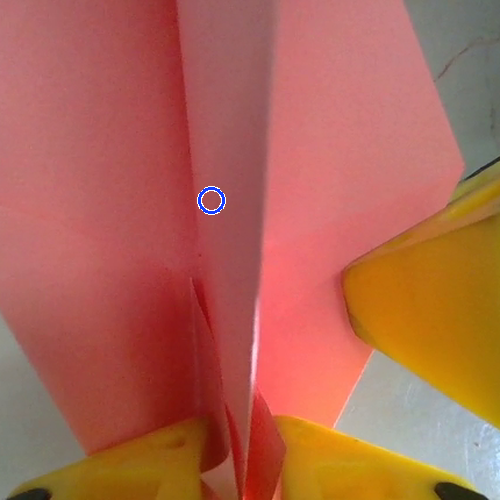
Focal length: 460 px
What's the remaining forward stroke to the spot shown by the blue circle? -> approx. 0.9in
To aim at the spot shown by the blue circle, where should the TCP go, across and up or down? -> left by 0.3in and up by 1.7in
